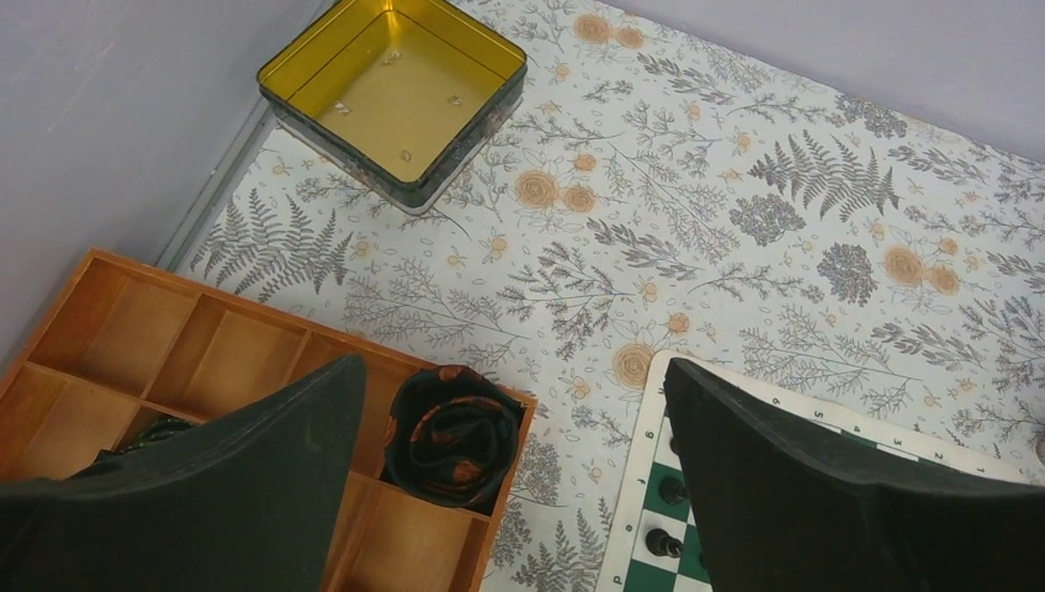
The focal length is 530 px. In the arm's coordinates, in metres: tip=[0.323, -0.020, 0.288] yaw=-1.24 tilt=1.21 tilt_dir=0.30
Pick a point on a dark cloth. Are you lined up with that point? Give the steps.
Dark cloth: pixel (451, 432)
Spot straight below the gripper: (487, 436)
Gap right in the picture ≈ -0.025 m
Gap up in the picture ≈ 0.002 m
Picture right, in the arm's axes = (cos(yaw), sin(yaw)) = (cos(-1.24), sin(-1.24)) = (0.325, -0.946)
Picture up, in the arm's axes = (-sin(yaw), cos(yaw)) = (0.946, 0.325)
Move = gap right × picture right + gap up × picture up = -0.025 × (0.325, -0.946) + 0.002 × (0.946, 0.325) = (-0.006, 0.024) m
New position = tip + move = (0.323, -0.020) + (-0.006, 0.024) = (0.317, 0.004) m
Length of the move = √((-0.006)² + 0.024²) = 0.025 m
Lined up (within 0.02 m)? 0.025 ≥ 0.02, so no
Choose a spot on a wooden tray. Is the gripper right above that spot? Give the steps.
Wooden tray: pixel (205, 348)
Spot straight below the gripper: (487, 436)
Gap right in the picture ≈ -0.219 m
Gap up in the picture ≈ 0.066 m
Picture right, in the arm's axes = (cos(yaw), sin(yaw)) = (cos(-1.24), sin(-1.24)) = (0.325, -0.946)
Picture up, in the arm's axes = (-sin(yaw), cos(yaw)) = (0.946, 0.325)
Move = gap right × picture right + gap up × picture up = -0.219 × (0.325, -0.946) + 0.066 × (0.946, 0.325) = (-0.009, 0.229) m
New position = tip + move = (0.323, -0.020) + (-0.009, 0.229) = (0.314, 0.209) m
Length of the move = √((-0.009)² + 0.229²) = 0.229 m
Lined up (within 0.02 m)? 0.229 ≥ 0.02, so no
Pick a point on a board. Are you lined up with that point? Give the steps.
Board: pixel (636, 570)
Spot straight below the gripper: (487, 436)
Gap right in the picture ≈ 0.116 m
Gap up in the picture ≈ -0.093 m
Picture right, in the arm's axes = (cos(yaw), sin(yaw)) = (cos(-1.24), sin(-1.24)) = (0.325, -0.946)
Picture up, in the arm's axes = (-sin(yaw), cos(yaw)) = (0.946, 0.325)
Move = gap right × picture right + gap up × picture up = 0.116 × (0.325, -0.946) + (-0.093) × (0.946, 0.325) = (-0.050, -0.140) m
New position = tip + move = (0.323, -0.020) + (-0.050, -0.140) = (0.273, -0.160) m
Length of the move = √((-0.050)² + (-0.140)²) = 0.149 m
Lined up (within 0.02 m)? 0.149 ≥ 0.02, so no
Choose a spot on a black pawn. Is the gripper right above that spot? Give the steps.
Black pawn: pixel (662, 543)
Spot straight below the gripper: (487, 436)
Gap right in the picture ≈ 0.134 m
Gap up in the picture ≈ -0.072 m
Picture right, in the arm's axes = (cos(yaw), sin(yaw)) = (cos(-1.24), sin(-1.24)) = (0.325, -0.946)
Picture up, in the arm's axes = (-sin(yaw), cos(yaw)) = (0.946, 0.325)
Move = gap right × picture right + gap up × picture up = 0.134 × (0.325, -0.946) + (-0.072) × (0.946, 0.325) = (-0.025, -0.150) m
New position = tip + move = (0.323, -0.020) + (-0.025, -0.150) = (0.298, -0.170) m
Length of the move = √((-0.025)² + (-0.150)²) = 0.152 m
Lined up (within 0.02 m)? 0.152 ≥ 0.02, so no
